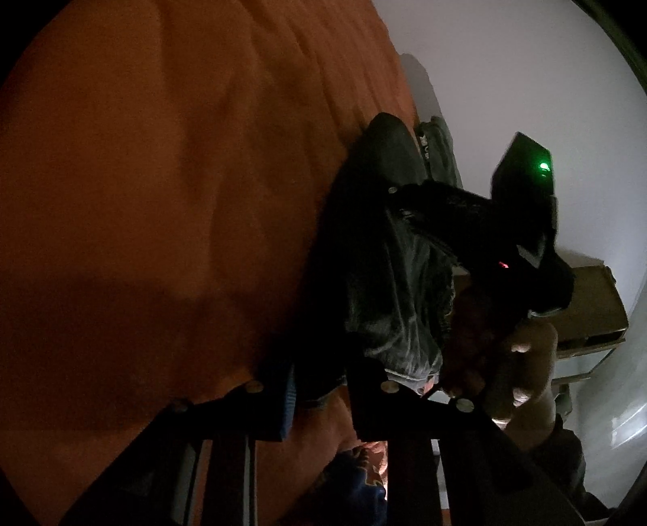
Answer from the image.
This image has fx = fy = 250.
How far back from the lens is the surface at [493, 159]? No need to be exact. Don't use digits.
ninety-four centimetres
What's the distance to the surface at [430, 99] from the camera position? No need to be exact. Don't use digits.
eighty-five centimetres
Compared with the surface at [174, 406], is the surface at [478, 88] closer to the camera?
no
farther from camera: the surface at [439, 94] or the surface at [465, 146]?
the surface at [465, 146]
Is the surface at [497, 99] less than 37 centimetres away from where the picture was taken?
no
How far is the surface at [497, 99] away from the surface at [478, 88]? No need to be exact. Don't use digits.
ten centimetres
how far away is the surface at [439, 94] from the surface at [493, 159]
No need to be exact. Don't use digits.
forty-three centimetres
What distance separates the surface at [174, 406] from the surface at [430, 99]? No need to be exact. Don't use digits.
one hundred twenty-seven centimetres
